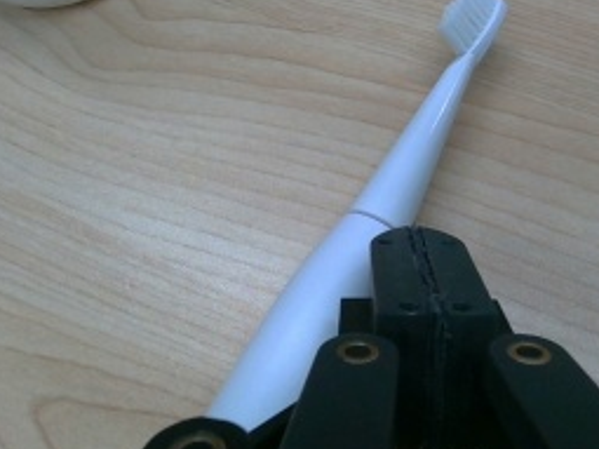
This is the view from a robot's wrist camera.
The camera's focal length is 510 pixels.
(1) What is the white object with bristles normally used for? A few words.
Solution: Cleaning teeth
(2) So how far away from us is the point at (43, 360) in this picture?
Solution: 5.4 in
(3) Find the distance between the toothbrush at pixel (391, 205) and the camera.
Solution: 4.2 in
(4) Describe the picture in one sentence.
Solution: A white electric toothbrush lies diagonally on a light wood-grain surface, with a black robotic gripper in front of it and part of a pale object at the top left edge.
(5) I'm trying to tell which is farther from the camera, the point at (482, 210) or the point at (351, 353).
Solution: the point at (482, 210)
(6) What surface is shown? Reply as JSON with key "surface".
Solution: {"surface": "light wood-grain tabletop"}
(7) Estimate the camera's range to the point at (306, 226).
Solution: 5.4 in
